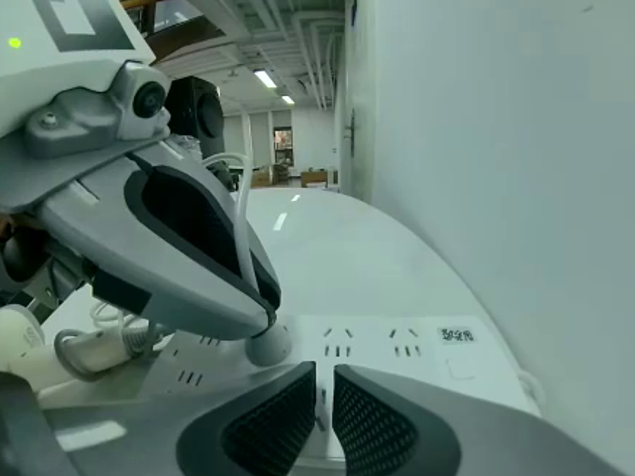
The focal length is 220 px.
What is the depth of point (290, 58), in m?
2.614
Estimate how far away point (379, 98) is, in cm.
58.2
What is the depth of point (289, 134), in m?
3.851
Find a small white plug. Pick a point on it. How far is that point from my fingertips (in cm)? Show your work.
Where the fingertips would meet: at (313, 362), depth ≈ 10.7 cm
Small white plug: at (268, 344), depth ≈ 12.5 cm
Ahead = object depth - fingertip depth = 12.5 - 10.7 = 1.8 cm
Right of the fingertips ≈ -2.8 cm
Down from the fingertips ≈ -0.2 cm
Straight-line distance = sqrt(ahead^2 + right^2 + down^2) = sqrt(1.8^2 + (-2.8)^2 + (-0.2)^2) = 3.3 cm
